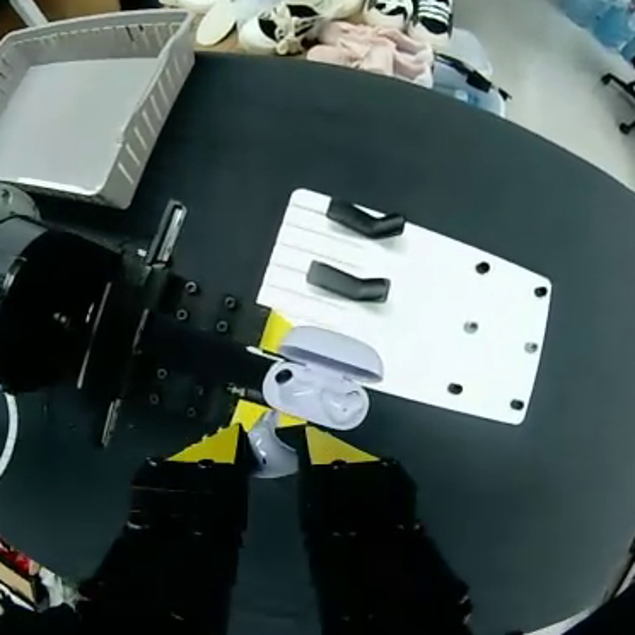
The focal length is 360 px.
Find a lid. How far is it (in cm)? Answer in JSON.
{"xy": [309, 345], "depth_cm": 15.3}
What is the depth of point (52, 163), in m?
0.369
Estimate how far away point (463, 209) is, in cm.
33.4
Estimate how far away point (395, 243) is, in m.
0.325
